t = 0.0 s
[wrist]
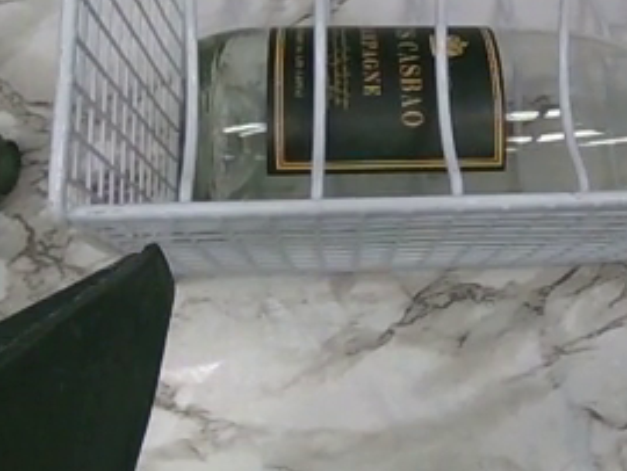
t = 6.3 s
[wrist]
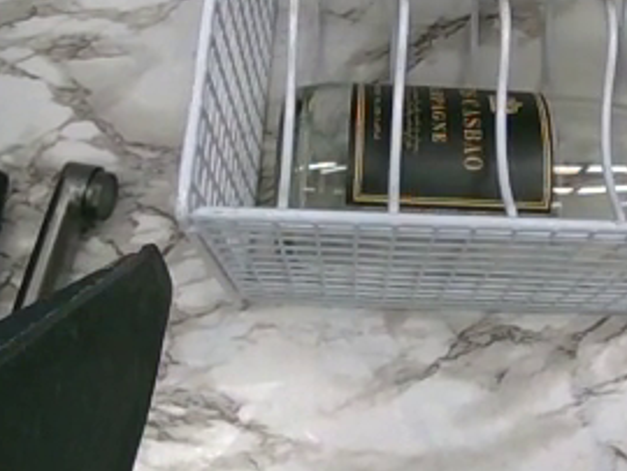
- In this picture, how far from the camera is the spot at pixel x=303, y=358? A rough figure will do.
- roughly 43 cm
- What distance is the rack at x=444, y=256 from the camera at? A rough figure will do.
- roughly 32 cm
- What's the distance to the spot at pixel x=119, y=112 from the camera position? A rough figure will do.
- roughly 46 cm
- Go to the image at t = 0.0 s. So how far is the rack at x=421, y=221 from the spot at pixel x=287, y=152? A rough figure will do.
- roughly 7 cm
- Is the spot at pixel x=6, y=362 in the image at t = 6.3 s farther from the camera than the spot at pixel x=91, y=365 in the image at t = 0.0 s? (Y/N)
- N
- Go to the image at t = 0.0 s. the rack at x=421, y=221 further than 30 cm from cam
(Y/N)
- N
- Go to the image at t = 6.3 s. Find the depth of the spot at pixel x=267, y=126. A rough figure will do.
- roughly 45 cm
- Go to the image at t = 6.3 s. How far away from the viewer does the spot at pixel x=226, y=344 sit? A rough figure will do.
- roughly 43 cm
